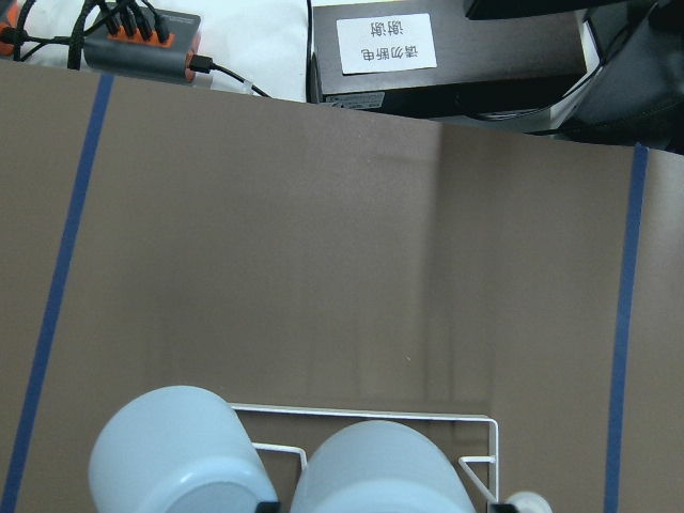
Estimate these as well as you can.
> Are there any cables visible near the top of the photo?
Yes, several black cables run along the top.
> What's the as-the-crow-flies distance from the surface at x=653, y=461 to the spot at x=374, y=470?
~29.5 cm.
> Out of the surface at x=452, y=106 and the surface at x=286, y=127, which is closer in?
The surface at x=286, y=127.
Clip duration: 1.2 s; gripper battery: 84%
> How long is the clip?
1.2 seconds
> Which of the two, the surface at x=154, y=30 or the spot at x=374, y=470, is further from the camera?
The surface at x=154, y=30.
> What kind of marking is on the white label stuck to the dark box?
It has dark printed Chinese characters, which appear upside down from this view.
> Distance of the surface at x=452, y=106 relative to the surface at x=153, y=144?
~25.8 cm.
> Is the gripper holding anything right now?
I can't tell for sure, because the rounded pale shapes at the bottom edge hide what, if anything, is being gripped.
